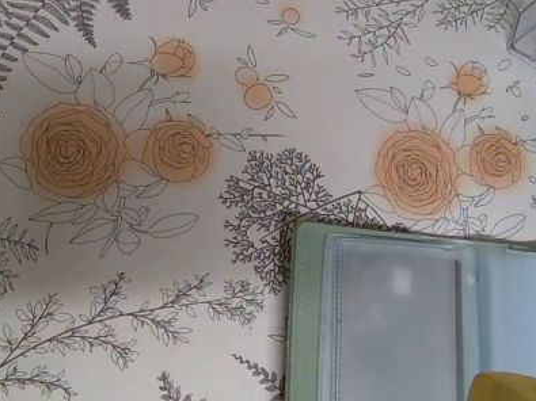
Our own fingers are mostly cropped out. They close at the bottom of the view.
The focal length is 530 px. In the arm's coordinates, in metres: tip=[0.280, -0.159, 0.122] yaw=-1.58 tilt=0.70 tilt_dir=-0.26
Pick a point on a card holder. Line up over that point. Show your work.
Card holder: pixel (396, 370)
Where the gripper would land: (145, 361)
Gap right in the image: about 0.096 m
Gap up in the image: about -0.006 m
Image right, in the arm's axes = (cos(yaw), sin(yaw)) = (cos(-1.58), sin(-1.58)) = (-0.009, -1.000)
Image up, in the arm's axes = (-sin(yaw), cos(yaw)) = (1.000, -0.009)
Move = gap right * image right + gap up * image up = 0.096 * (-0.009, -1.000) + (-0.006) * (1.000, -0.009) = (-0.007, -0.096) m
Goal = tip + move = (0.280, -0.159) + (-0.007, -0.096) = (0.273, -0.255) m
Length of the move = sqrt((-0.007)^2 + (-0.096)^2) = 0.096 m
Lined up already (within 0.02 m)? 0.096 >= 0.02, so no
